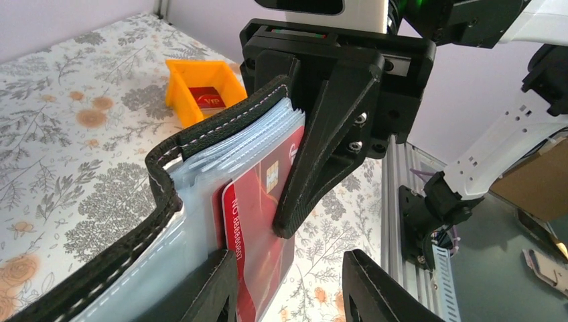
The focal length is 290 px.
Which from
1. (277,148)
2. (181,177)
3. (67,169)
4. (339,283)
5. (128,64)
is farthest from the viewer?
(128,64)

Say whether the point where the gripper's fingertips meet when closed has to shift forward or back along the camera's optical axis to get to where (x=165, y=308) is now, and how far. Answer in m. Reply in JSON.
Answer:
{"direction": "back", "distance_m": 0.037}

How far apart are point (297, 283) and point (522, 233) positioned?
73.8 cm

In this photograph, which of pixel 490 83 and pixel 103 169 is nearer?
pixel 103 169

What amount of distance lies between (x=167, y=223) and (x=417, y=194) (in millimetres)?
711

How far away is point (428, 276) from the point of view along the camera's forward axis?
1.768 ft

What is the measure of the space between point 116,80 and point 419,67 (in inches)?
21.66

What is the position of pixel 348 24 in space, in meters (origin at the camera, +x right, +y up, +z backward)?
(0.032, 0.067, -0.144)

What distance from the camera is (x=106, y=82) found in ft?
1.686

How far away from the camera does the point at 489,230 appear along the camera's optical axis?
73.2cm

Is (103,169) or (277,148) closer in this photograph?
(277,148)

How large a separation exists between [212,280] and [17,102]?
521 millimetres

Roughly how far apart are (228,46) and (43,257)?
0.647m

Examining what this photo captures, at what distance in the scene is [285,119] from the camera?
0.111m

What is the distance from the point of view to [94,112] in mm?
463

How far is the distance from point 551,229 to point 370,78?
109.9 cm

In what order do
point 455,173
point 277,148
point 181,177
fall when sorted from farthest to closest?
1. point 455,173
2. point 277,148
3. point 181,177

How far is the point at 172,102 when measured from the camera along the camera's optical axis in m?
0.538

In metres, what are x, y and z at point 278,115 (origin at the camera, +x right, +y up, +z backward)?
(-0.003, 0.017, -0.109)

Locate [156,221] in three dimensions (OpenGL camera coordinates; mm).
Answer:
(-29, -14, -65)

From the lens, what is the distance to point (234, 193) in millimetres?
89

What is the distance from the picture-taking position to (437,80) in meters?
0.724

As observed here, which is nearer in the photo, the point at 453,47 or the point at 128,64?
the point at 128,64

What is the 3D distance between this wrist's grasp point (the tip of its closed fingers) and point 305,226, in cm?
41.1

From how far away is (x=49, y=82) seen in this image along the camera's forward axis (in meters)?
0.463

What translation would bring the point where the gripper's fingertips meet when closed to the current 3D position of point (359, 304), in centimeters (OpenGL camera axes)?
(1.8, -0.5, 1.7)

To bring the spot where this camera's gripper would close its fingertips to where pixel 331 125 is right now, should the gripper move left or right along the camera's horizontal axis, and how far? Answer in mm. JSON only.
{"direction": "right", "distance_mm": 18}
